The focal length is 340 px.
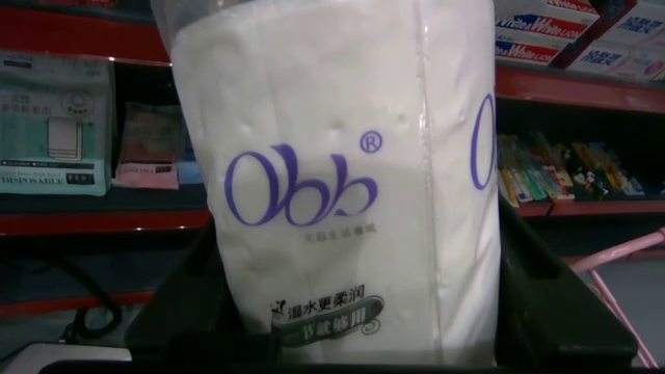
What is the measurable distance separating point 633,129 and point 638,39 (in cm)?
83.8

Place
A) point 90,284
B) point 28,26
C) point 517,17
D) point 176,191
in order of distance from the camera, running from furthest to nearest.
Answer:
point 90,284, point 176,191, point 517,17, point 28,26

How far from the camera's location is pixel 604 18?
1.442 feet

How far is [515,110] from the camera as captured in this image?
3.202 feet

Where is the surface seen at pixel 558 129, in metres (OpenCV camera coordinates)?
(0.729, -0.188, 1.068)

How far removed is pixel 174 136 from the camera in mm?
721

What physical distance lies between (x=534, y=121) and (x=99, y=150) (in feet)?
3.735

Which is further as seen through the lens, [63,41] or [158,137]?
[158,137]

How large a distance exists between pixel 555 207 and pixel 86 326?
1.325 metres

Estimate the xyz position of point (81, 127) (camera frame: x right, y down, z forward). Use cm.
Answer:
(-46.1, -11.3, 62.2)

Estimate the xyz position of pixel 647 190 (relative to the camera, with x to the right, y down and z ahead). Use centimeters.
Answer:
(97.1, 0.7, 102.3)

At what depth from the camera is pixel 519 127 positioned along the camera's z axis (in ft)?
3.391

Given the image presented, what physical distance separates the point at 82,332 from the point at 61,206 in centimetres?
46.7

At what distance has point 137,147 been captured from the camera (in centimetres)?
69.0

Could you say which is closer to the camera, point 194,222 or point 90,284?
point 194,222

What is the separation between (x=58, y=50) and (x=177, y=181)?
393mm

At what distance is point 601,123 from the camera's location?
106.0 centimetres

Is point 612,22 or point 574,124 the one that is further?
point 574,124

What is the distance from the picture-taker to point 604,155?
106.0 centimetres

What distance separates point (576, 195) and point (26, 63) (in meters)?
1.305

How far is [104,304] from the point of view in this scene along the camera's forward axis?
905 millimetres

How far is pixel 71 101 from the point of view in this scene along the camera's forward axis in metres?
0.615

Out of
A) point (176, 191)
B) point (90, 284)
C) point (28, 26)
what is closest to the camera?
point (28, 26)
